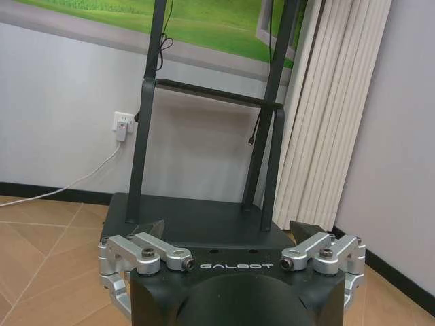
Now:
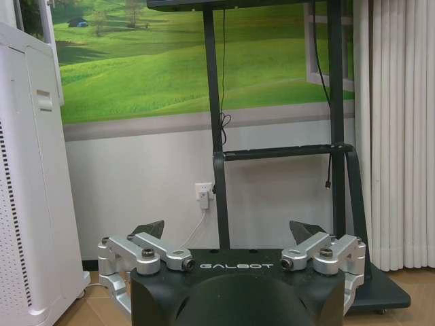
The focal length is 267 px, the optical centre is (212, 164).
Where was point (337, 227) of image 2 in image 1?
[249, 185]
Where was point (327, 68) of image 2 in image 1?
[276, 31]
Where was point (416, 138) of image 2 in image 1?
[332, 117]
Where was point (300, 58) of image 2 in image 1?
[255, 9]
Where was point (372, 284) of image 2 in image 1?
[269, 235]
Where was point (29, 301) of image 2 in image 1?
out of view
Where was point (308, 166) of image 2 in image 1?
[236, 122]
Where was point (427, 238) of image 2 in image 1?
[318, 206]
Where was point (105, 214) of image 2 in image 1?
out of view
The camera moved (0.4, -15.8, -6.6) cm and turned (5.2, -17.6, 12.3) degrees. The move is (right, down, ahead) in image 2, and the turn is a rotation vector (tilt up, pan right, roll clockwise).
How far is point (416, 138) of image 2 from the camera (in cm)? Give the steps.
Same point in image 1: (332, 117)
Lens distortion: small
With the camera's turn undone = (332, 117) rotated by (-5.2, 17.6, -12.3) degrees = (432, 95)
Disparity in y = 95 − 138 = -43 px
Pixels from centre = 95 − 164 = -69 px
Depth = (focal length × move down − pixels from centre × move ahead) / disparity = (267 × (-15.8) − (-69) × (-6.6)) / (-43) = (-4218.6 − 455.4) / (-43) = -4674 / (-43) = 108.7 cm
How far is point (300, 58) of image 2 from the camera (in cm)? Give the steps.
Same point in image 1: (255, 9)
Lens distortion: small
With the camera's turn undone = (255, 9) rotated by (-5.2, 17.6, -12.3) degrees = (307, 14)
Disparity in y = 14 − 58 = -44 px
Pixels from centre = 14 − 164 = -150 px
Depth = (focal length × move down − pixels from centre × move ahead) / disparity = (267 × (-15.8) − (-150) × (-6.6)) / (-44) = (-4218.6 − 990) / (-44) = -5208.6 / (-44) = 118.4 cm
